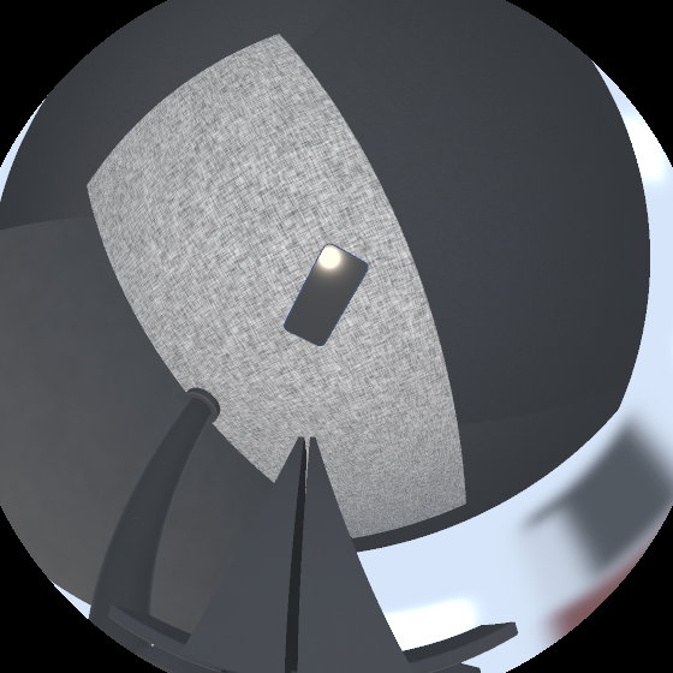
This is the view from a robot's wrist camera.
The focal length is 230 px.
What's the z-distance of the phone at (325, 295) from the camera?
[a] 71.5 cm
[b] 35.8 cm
[b]
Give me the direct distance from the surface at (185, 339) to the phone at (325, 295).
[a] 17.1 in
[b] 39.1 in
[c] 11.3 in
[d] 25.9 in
[c]
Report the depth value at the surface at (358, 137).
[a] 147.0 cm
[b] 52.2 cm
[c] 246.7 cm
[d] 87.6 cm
[d]
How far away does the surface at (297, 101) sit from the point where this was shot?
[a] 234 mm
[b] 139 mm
[a]
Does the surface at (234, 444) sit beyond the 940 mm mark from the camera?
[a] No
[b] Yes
[a]
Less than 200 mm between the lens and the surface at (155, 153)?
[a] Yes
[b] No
[b]
